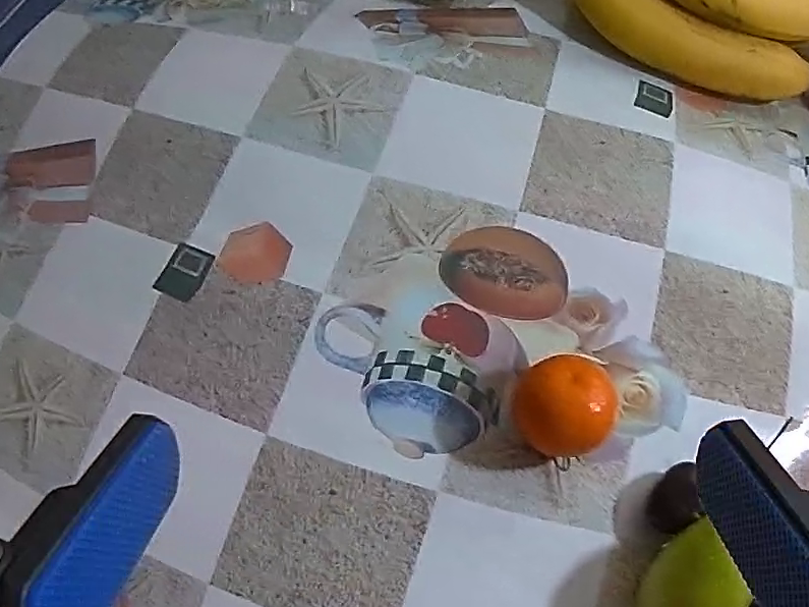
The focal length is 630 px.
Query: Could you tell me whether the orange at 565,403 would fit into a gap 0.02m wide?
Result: No
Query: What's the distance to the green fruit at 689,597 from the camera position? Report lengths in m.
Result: I'd say 0.159m.
